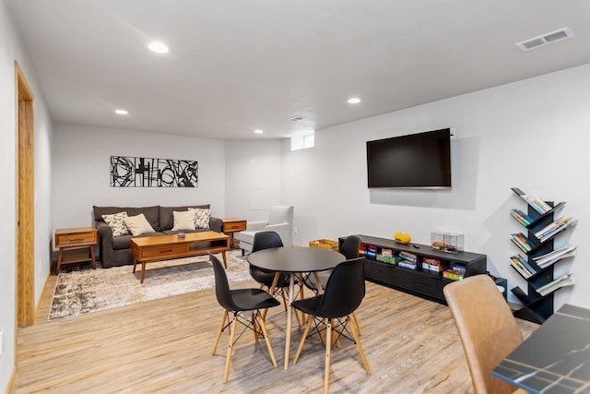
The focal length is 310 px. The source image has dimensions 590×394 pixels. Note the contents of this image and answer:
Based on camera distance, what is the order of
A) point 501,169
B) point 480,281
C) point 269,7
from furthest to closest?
point 501,169
point 269,7
point 480,281

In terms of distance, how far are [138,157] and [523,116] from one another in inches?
249

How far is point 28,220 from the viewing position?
2.87 meters

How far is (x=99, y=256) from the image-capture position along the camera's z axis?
5504mm

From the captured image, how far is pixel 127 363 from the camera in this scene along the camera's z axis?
2336 millimetres

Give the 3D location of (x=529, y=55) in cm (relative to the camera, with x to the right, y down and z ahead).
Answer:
(209, -126, 275)

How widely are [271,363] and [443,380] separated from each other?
1230mm

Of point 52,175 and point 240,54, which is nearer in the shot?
point 240,54

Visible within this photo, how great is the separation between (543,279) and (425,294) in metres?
1.17

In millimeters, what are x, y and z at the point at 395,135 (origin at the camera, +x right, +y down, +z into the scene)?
(1531, -937, 4676)

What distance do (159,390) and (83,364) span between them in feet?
2.48

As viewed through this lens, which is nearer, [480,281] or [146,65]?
[480,281]

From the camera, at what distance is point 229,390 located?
2.03 meters

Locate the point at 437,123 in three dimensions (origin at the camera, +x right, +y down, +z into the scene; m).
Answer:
(1.93, -1.00, 4.17)

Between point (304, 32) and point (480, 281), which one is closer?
point (480, 281)

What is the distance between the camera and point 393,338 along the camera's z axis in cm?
273

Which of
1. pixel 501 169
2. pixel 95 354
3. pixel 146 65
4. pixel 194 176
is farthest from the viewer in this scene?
pixel 194 176

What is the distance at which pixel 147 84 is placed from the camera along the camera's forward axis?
3.43 metres

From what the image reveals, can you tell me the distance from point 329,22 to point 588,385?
2287 mm

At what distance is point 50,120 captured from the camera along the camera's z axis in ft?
16.1

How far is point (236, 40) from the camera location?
8.03 feet

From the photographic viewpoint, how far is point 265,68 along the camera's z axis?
9.91 feet

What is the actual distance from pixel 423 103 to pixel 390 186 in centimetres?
124
